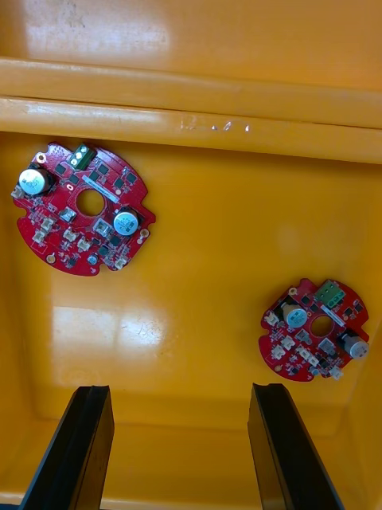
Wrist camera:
Input: Can you estimate how wide the red circuit board at <350, 311> actually is? Tell me briefly.
Output: I'd say 0.090 metres.
Input: What's the depth to the red circuit board at <350, 311>? Tell me briefly.
Output: Estimated at 0.248 metres.
